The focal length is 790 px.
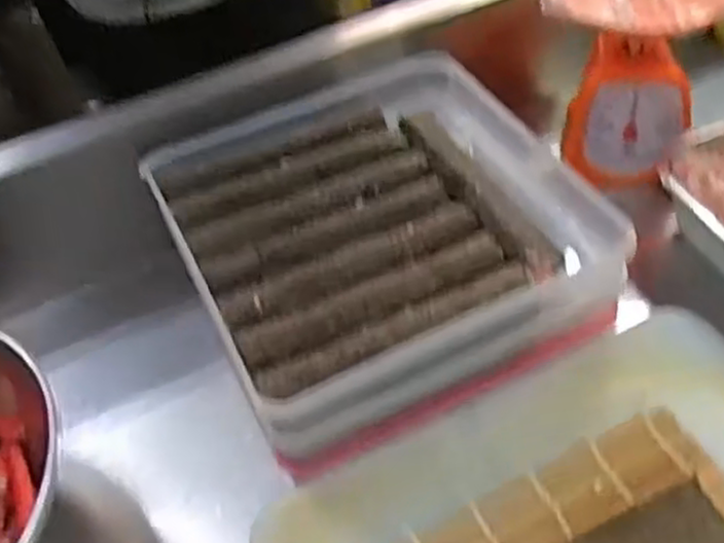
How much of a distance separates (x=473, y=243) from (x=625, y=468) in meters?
0.194

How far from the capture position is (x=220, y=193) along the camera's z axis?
0.639m

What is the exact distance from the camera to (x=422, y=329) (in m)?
0.531

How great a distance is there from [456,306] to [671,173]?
0.264 m

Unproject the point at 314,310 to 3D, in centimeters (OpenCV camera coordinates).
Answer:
(-3.4, 2.7, 55.5)

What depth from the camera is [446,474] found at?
550mm

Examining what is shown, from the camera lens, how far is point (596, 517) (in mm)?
524

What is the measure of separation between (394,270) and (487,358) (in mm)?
93

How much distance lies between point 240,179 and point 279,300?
139 mm

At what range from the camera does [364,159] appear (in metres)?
0.665

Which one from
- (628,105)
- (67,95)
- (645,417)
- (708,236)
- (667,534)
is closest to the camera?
(667,534)

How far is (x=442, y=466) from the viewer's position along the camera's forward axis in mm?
553

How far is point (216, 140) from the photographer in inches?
27.28

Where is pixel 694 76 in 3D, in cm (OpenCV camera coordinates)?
(41.8, -24.5, 97.1)

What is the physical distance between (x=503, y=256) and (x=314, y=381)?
0.169m

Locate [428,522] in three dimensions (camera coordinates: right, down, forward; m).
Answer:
(0.045, 0.171, 0.531)

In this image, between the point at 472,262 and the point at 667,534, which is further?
the point at 472,262

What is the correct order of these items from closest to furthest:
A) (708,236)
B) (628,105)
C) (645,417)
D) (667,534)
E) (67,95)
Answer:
1. (667,534)
2. (645,417)
3. (708,236)
4. (628,105)
5. (67,95)

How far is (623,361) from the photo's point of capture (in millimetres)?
580

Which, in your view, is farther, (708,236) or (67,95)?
(67,95)

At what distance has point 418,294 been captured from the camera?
56.0cm

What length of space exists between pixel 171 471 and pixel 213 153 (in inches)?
10.56
